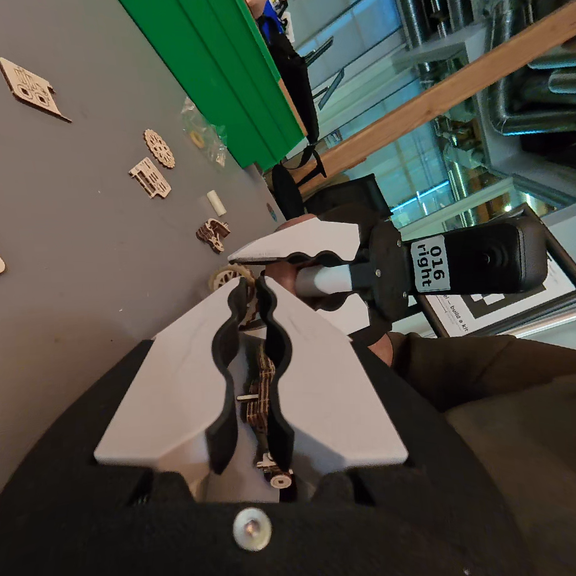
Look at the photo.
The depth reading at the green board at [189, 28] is 0.361m.
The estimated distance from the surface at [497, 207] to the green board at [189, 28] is 4.593m.
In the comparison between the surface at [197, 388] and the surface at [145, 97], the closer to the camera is the surface at [197, 388].
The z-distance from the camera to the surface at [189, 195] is 0.289m.
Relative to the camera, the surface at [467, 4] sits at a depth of 4.279m.
